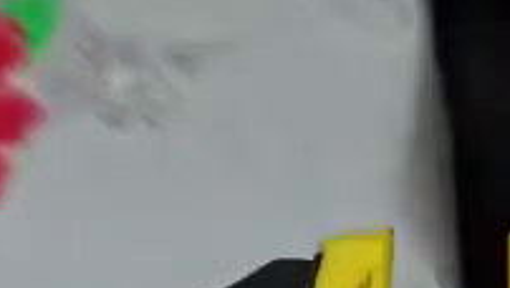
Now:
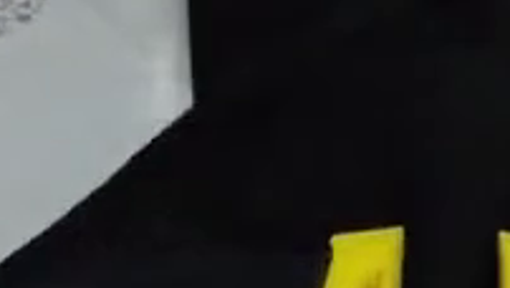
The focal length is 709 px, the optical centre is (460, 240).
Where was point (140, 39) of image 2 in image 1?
[262, 193]
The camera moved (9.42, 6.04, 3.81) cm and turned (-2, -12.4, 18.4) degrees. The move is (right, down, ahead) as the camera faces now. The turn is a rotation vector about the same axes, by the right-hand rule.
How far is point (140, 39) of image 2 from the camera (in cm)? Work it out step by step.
Same point in image 1: (262, 193)
Lens distortion: too large to triangulate
Depth by eye ≈ 23.5 cm
